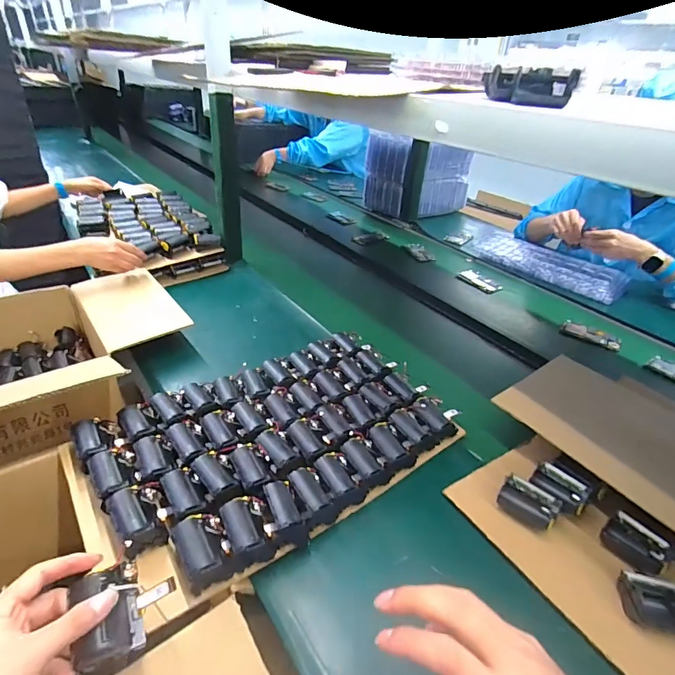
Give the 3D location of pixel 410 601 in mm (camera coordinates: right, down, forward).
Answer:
(48, 173, 271)

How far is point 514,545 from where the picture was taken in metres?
0.504

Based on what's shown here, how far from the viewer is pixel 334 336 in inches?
31.23

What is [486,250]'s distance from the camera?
1.276m

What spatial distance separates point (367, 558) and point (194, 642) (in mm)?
208

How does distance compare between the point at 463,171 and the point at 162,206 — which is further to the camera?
the point at 463,171

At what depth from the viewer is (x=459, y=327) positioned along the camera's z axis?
3.306ft

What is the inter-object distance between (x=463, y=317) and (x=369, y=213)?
80.2 centimetres

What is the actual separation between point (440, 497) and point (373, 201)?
49.96 inches

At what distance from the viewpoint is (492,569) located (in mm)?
478

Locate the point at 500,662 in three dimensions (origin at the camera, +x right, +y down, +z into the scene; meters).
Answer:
(0.094, 0.187, 0.238)

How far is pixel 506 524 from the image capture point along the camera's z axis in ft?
1.729

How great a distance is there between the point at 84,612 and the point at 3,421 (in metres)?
0.455

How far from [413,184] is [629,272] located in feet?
2.370

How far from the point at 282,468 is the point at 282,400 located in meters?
0.120

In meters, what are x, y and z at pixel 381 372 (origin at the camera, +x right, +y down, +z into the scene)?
(0.076, 0.060, 0.716)

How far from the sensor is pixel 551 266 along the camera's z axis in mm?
1208

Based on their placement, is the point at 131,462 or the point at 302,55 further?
the point at 302,55

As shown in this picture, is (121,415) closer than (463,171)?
Yes

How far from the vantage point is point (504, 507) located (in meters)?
0.546

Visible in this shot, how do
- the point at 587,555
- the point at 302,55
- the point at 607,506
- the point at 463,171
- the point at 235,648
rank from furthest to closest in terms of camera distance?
the point at 463,171, the point at 302,55, the point at 607,506, the point at 587,555, the point at 235,648

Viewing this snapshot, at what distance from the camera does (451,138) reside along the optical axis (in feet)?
1.673

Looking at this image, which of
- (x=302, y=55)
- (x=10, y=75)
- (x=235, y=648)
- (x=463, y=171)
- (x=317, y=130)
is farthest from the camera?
(x=317, y=130)
